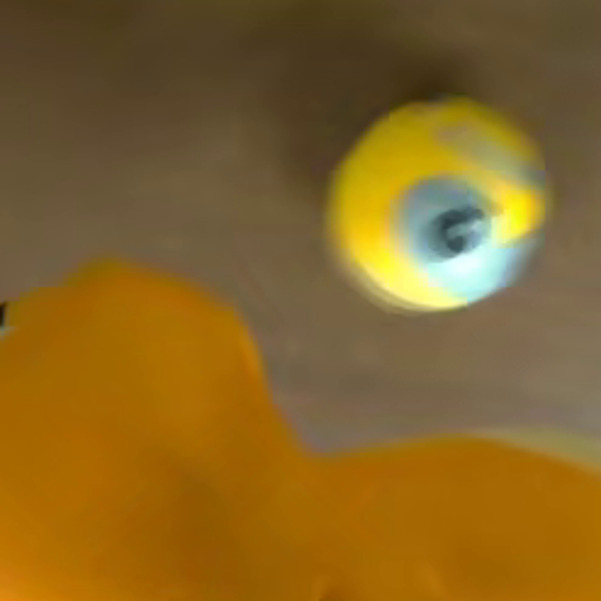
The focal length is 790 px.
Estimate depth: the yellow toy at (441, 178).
The distance between the lens and the yellow toy at (441, 178) is 19.9 centimeters.
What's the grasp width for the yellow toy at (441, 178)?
The yellow toy at (441, 178) is roughly 5.9 centimeters across.
